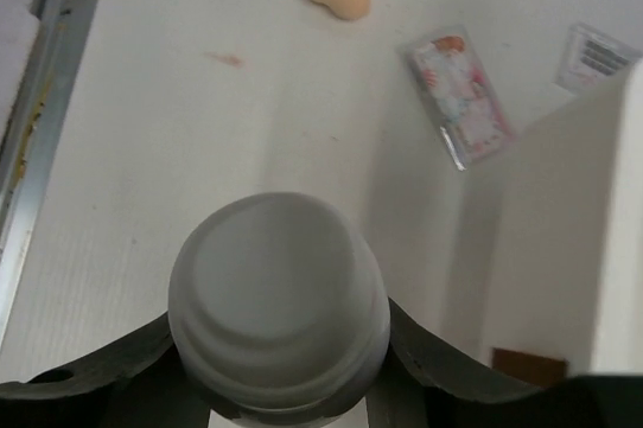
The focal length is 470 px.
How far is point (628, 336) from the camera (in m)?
0.16
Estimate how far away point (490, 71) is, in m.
0.42
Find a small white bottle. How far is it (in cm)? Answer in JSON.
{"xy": [278, 306], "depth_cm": 8.5}
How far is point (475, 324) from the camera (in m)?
0.39
